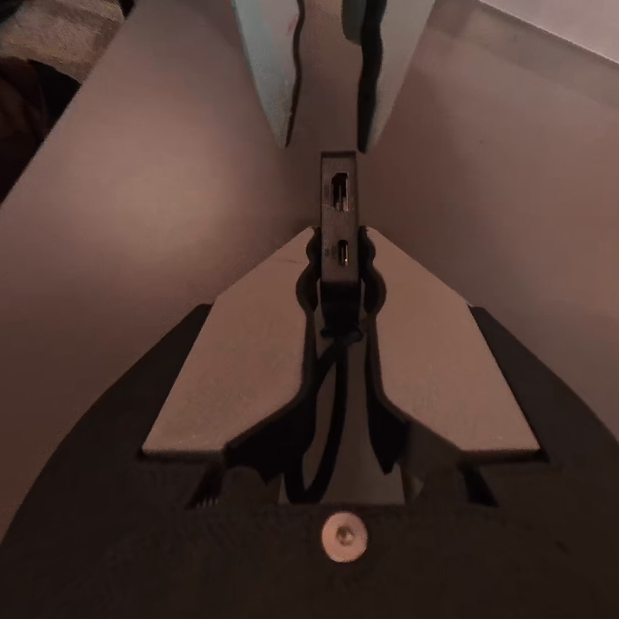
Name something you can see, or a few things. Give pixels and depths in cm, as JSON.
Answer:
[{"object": "switch", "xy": [338, 204], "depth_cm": 13.1}]

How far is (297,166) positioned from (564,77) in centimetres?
20.1

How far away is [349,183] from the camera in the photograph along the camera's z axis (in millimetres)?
132

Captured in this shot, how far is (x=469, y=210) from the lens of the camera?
20.3 cm

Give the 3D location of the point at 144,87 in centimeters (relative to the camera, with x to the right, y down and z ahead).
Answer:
(-8.6, -12.0, 20.3)

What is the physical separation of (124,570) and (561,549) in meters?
0.053

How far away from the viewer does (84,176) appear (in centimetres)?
18.9

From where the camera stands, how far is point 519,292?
0.193m

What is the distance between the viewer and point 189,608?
4.9 cm

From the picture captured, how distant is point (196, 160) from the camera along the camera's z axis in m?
0.196

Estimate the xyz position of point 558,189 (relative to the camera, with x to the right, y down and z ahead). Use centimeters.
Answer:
(14.8, -7.3, 21.2)

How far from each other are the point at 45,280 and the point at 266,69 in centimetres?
12.8

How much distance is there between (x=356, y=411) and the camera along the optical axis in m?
0.173

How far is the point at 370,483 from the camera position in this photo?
0.167m
